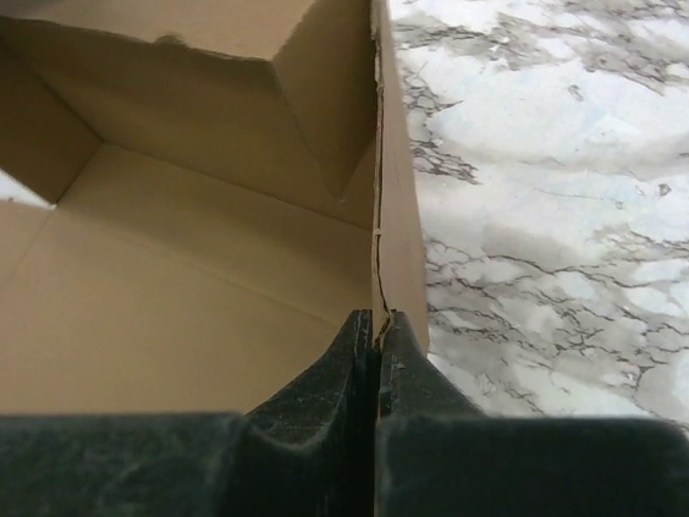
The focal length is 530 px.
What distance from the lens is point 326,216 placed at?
32.2 centimetres

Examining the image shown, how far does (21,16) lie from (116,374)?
0.221 metres

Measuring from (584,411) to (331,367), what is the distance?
0.673 feet

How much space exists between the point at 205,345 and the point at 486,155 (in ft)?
0.660

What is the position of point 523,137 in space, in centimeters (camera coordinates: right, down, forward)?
(10.8, -7.3, 30.9)

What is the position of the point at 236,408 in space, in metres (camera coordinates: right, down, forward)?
(-0.060, 0.084, 0.305)

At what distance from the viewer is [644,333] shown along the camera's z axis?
0.257 metres

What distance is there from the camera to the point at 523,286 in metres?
0.283

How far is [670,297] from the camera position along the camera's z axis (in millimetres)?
258

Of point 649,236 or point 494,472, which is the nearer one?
point 494,472

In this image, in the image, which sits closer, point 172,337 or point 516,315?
point 516,315

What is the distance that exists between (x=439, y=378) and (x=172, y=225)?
28.5cm

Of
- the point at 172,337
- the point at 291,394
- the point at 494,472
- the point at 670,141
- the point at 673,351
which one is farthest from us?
the point at 172,337

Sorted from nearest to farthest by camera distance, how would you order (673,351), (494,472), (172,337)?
1. (494,472)
2. (673,351)
3. (172,337)

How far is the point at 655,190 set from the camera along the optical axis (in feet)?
0.905

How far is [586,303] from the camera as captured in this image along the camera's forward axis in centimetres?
27.0

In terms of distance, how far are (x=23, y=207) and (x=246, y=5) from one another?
0.303m

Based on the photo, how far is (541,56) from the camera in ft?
1.056

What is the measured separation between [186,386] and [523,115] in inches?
10.12

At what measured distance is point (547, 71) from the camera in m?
0.318

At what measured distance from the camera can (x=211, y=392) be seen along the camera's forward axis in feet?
1.024

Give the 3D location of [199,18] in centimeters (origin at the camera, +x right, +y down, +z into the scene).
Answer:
(-3.9, -6.5, 14.7)

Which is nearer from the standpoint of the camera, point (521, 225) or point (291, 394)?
point (291, 394)
